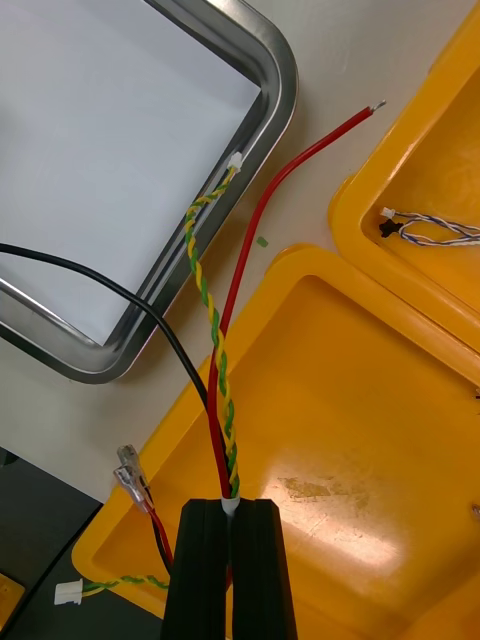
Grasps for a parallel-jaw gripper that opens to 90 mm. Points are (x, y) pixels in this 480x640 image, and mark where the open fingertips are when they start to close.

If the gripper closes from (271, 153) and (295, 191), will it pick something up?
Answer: Yes

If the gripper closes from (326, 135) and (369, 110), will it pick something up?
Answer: No

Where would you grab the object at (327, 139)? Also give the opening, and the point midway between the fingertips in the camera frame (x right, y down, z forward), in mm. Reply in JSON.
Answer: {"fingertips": [[265, 158], [300, 190]], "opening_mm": 28, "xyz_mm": [31, -86, 235]}

